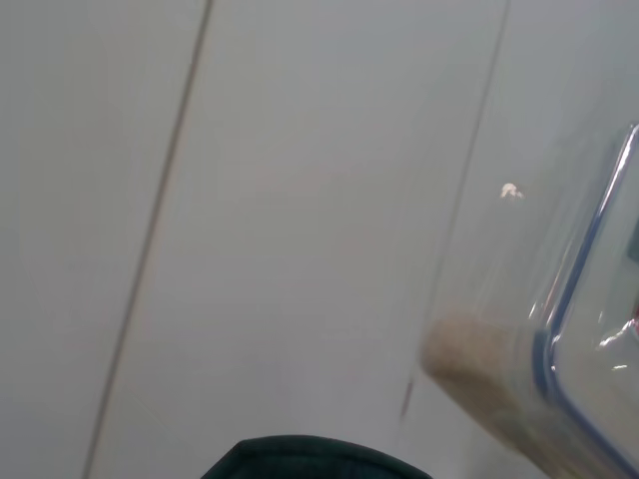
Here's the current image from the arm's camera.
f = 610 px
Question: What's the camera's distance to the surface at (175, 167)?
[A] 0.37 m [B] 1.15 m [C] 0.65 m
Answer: A

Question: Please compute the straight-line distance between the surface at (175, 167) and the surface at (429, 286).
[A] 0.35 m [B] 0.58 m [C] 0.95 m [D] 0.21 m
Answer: A

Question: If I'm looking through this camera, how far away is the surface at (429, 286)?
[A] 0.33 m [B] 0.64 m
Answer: B

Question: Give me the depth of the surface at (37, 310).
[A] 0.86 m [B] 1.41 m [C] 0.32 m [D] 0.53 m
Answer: C

